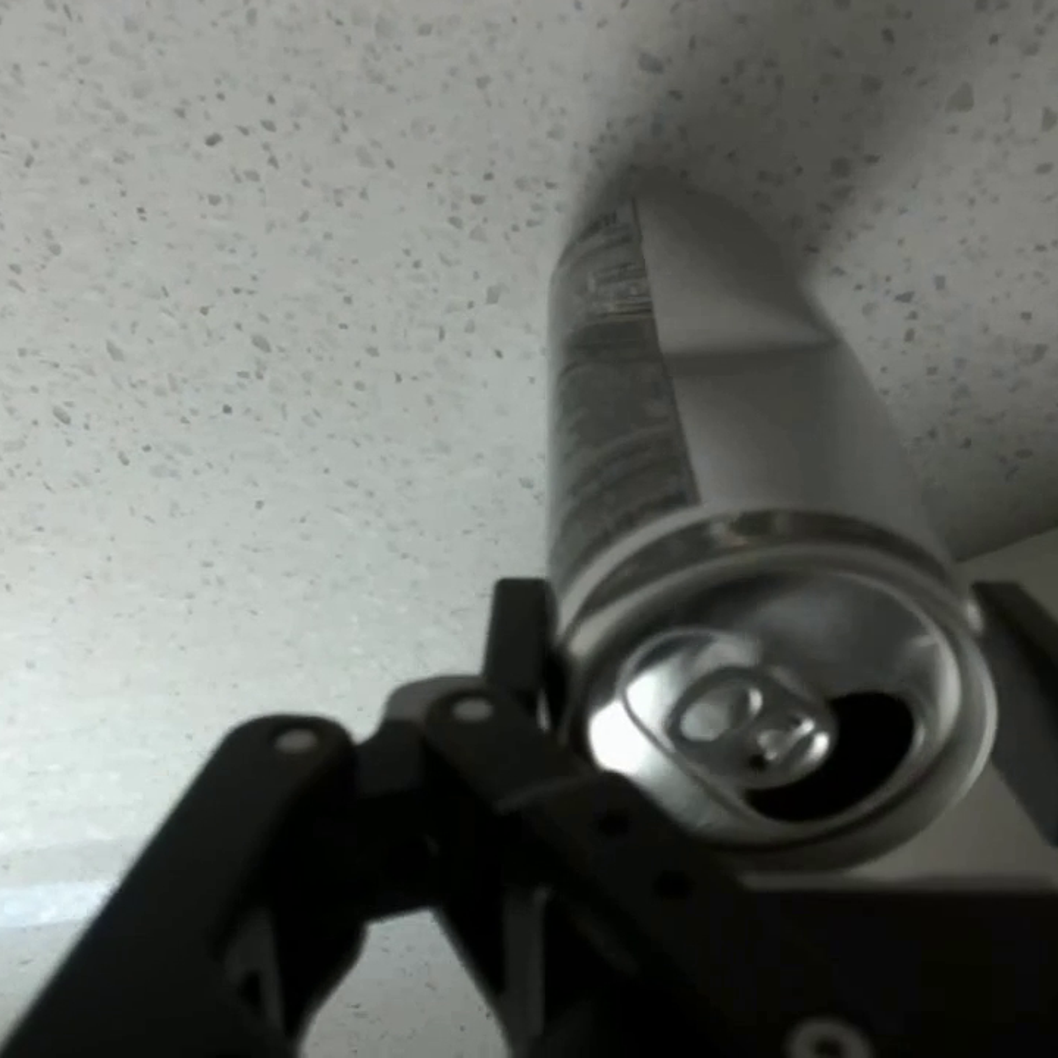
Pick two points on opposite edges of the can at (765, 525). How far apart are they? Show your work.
True span ≈ 5.3 cm
Opposite edges: (548, 542), (923, 514)
Span in the image = sqrt((923 - 548)^2 + (542 - 514)^2) = 376 px
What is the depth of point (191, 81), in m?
0.24
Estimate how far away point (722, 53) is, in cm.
23.5
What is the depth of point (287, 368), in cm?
27.4
